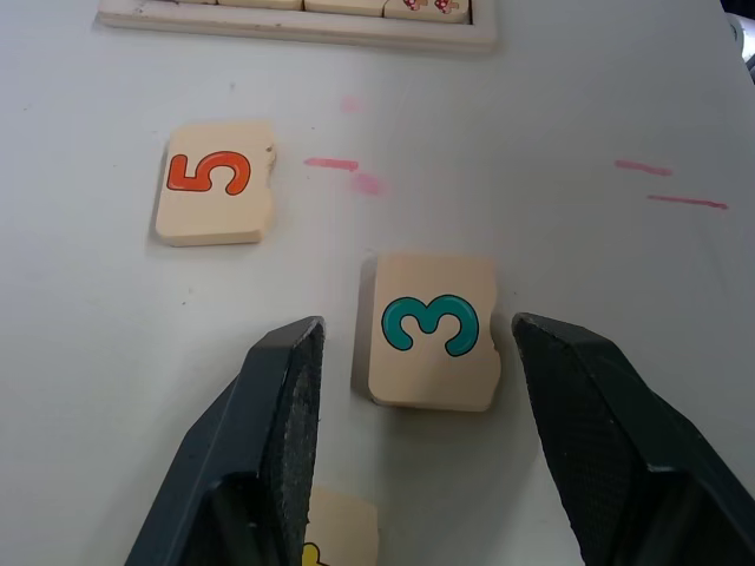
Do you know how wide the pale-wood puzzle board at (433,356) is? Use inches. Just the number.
1.0
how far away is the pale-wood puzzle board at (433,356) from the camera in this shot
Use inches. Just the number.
3.9
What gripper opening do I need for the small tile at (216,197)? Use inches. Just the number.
1.0
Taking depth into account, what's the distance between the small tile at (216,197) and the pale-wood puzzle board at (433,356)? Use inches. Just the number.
2.6
